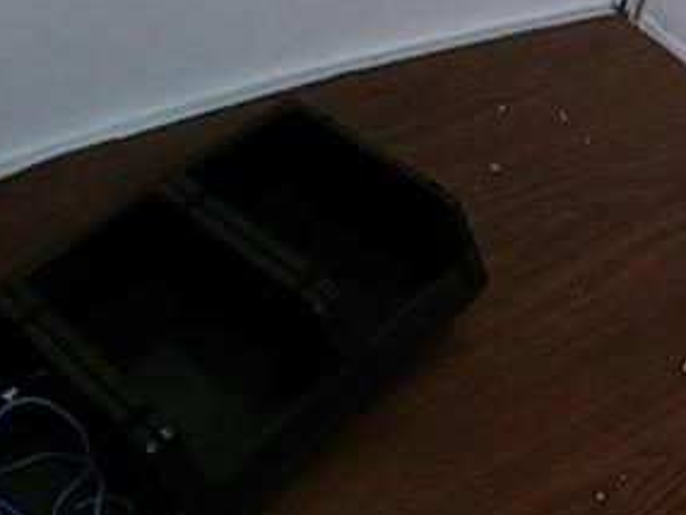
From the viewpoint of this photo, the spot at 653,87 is 77.2 centimetres away.
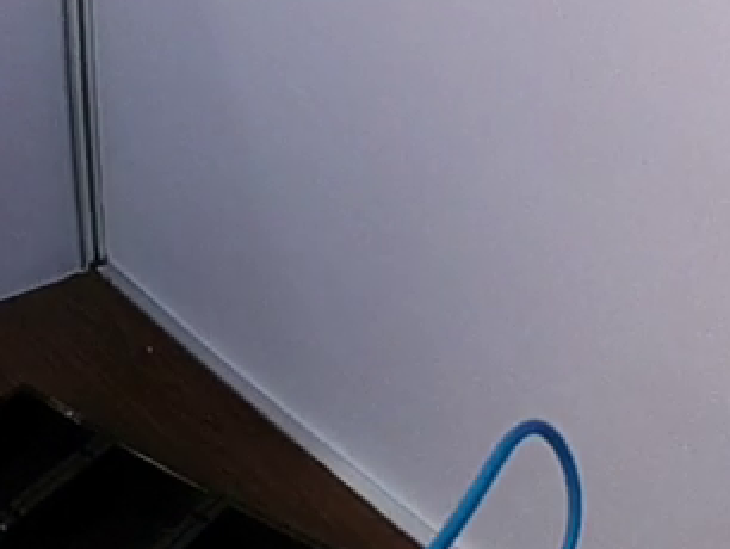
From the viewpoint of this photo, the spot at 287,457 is 79.0 centimetres away.
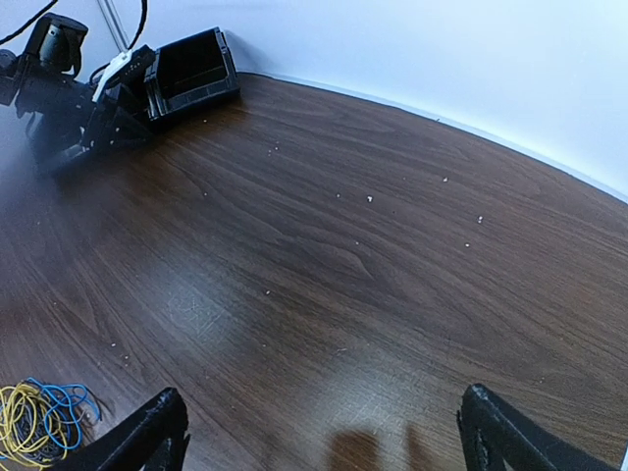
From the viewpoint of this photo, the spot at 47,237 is 35.7 centimetres away.
